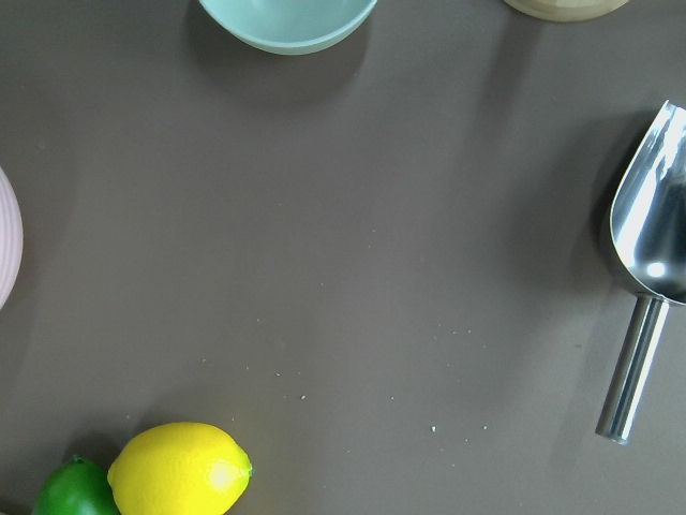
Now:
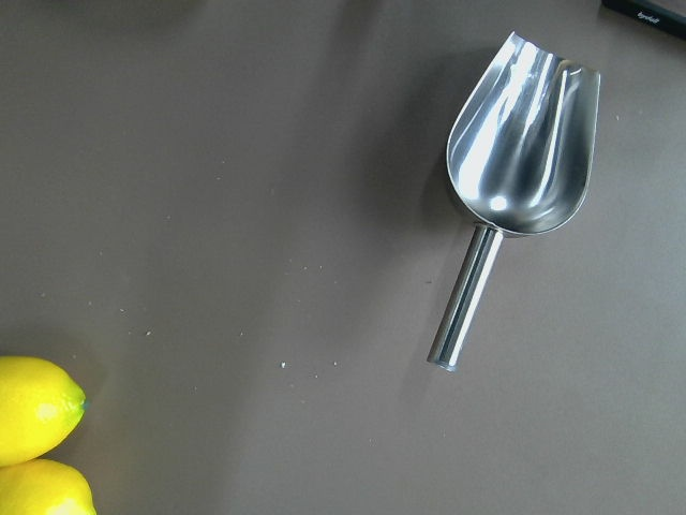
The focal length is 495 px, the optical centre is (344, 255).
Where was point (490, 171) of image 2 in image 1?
[646, 235]
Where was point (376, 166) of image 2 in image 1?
[524, 231]
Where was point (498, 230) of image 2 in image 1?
[665, 300]
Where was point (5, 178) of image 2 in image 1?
[169, 249]
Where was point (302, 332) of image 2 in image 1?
[452, 395]
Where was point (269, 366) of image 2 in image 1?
[419, 430]
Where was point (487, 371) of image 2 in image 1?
[640, 436]
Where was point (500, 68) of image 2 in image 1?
[655, 133]
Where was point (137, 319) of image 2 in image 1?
[292, 382]
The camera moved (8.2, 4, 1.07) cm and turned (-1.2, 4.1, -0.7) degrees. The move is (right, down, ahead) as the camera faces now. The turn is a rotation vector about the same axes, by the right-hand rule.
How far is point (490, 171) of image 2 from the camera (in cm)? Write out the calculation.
Same point in image 1: (646, 235)
Lens distortion: small
Without the rotation = (646, 235) rotated by (1.2, -4.1, 0.7) degrees = (600, 229)
Shift in x = 600 - 490 = 110 px
Pixels from centre = 600 - 344 = 256 px
Depth = (focal length × move right - pixels from centre × move ahead) / shift = (495 × 8.2 - 256 × 1.07) / 110 = (4059 - 273.92) / 110 = 3785.08 / 110 = 34.4 cm
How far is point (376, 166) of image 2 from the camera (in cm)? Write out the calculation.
Same point in image 1: (524, 231)
Lens distortion: small
Without the rotation = (524, 231) rotated by (1.2, -4.1, 0.7) degrees = (485, 223)
Shift in x = 485 - 376 = 109 px
Pixels from centre = 485 - 344 = 141 px
Depth = (focal length × move right - pixels from centre × move ahead) / shift = (495 × 8.2 - 141 × 1.07) / 109 = (4059 - 150.87) / 109 = 3908.13 / 109 = 35.9 cm
